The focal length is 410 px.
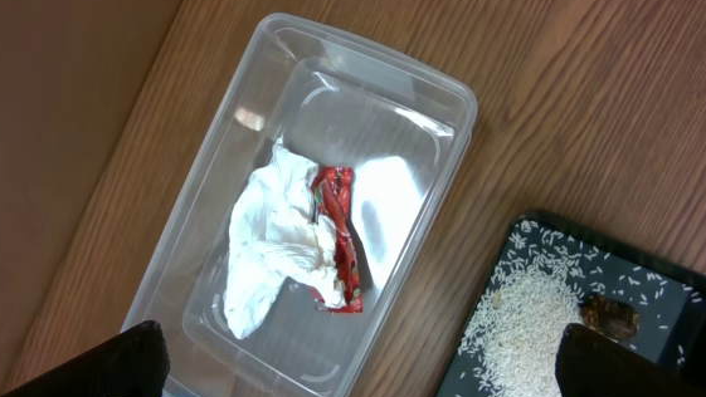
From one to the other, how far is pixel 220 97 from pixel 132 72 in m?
0.103

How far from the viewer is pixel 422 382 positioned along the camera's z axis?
1.255 feet

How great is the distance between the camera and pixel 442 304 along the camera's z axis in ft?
1.250

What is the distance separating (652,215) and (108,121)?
1.791ft

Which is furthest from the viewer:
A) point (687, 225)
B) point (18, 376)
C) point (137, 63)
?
point (18, 376)

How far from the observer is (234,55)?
44.1 centimetres

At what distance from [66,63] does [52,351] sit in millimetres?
334

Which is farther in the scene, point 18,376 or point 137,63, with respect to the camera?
point 18,376

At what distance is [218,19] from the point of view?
0.447 metres

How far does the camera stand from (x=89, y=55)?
0.398m

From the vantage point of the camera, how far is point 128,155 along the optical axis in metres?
0.469

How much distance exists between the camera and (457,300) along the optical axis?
378 millimetres

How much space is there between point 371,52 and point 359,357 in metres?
0.278

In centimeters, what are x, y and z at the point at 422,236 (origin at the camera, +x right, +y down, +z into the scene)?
(6.5, 3.6, 38.4)

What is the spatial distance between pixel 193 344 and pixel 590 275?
1.296 ft

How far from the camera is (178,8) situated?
45.8 cm

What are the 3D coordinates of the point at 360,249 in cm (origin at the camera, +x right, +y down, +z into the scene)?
(0.7, 5.0, 39.9)

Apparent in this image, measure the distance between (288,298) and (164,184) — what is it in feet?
0.627

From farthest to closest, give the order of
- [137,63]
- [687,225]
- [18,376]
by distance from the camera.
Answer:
[18,376]
[137,63]
[687,225]

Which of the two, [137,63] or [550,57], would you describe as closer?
[550,57]

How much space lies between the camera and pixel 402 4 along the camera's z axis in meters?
0.399

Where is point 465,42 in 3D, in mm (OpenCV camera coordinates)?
(107, -149, 384)

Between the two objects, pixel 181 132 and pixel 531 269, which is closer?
pixel 531 269
